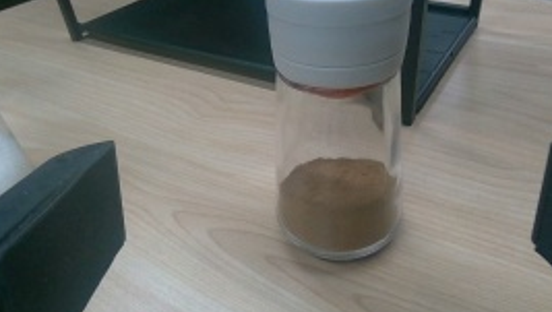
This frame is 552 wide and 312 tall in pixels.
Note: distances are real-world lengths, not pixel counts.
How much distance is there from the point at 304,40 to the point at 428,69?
25.4 cm

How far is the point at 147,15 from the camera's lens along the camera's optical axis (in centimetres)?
55.1

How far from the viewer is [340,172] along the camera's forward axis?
0.21m

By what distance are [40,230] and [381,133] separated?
0.16 meters

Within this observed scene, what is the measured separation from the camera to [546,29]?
0.47 metres

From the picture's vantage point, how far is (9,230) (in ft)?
0.21

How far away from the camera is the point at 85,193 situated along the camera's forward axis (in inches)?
3.11

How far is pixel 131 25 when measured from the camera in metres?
0.53

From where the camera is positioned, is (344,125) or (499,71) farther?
(499,71)

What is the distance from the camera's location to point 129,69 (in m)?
0.47

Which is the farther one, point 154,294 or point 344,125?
point 154,294

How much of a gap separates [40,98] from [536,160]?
0.43m

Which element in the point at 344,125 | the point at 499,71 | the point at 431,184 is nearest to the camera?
the point at 344,125

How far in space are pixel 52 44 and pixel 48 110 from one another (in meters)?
0.16

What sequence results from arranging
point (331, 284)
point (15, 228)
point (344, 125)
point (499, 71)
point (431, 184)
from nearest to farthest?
point (15, 228), point (344, 125), point (331, 284), point (431, 184), point (499, 71)

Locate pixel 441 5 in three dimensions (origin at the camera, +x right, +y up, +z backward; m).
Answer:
(0.190, 0.173, -0.499)

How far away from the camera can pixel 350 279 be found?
23.9cm

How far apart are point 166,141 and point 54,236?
29.2 centimetres

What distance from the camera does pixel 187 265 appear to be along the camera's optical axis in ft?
0.84

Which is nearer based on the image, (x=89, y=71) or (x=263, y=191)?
(x=263, y=191)

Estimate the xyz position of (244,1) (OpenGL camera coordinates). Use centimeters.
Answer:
(-3.9, 19.8, -56.5)

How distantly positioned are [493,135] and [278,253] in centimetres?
18.8

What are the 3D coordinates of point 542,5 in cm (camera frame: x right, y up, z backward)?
(32.3, 18.3, -52.3)
